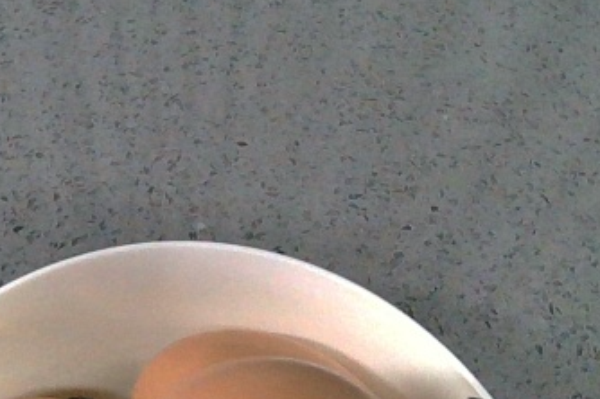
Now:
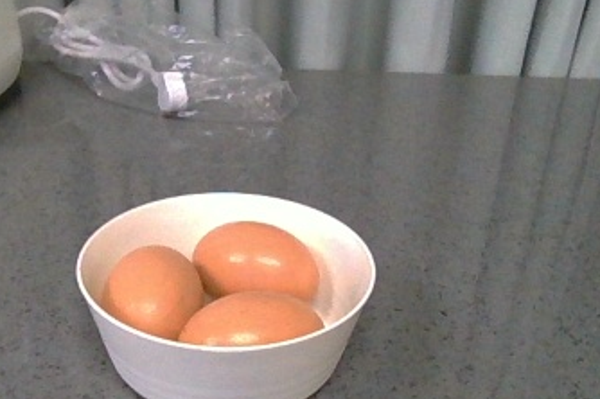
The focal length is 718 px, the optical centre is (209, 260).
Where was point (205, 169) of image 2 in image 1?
[211, 24]
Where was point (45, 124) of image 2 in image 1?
out of view
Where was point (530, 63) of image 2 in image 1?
out of view
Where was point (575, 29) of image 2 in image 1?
out of view
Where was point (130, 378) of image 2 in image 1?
out of view
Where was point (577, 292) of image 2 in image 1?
out of view
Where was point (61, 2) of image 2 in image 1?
out of view
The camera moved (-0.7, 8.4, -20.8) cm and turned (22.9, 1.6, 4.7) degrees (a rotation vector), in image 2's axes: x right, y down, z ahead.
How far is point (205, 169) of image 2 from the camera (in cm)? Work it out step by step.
Same point in image 1: (211, 24)
Lens distortion: small
Corrected for the turn = (211, 24) rotated by (-22.9, -1.6, -4.7) degrees = (184, 320)
Shift in y = 320 - 169 = 151 px
Pixels from centre = 320 - 260 = 60 px
Depth = (focal length * move down - pixels from centre * move ahead) / shift = (718 * 8.4 - 60 * (-20.8)) / 151 = (6031.2 - (-1248)) / 151 = 7279.2 / 151 = 48.2 cm
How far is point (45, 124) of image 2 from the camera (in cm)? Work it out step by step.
Same point in image 1: out of view, so can't triangulate
Depth by eye ~ 55.5 cm
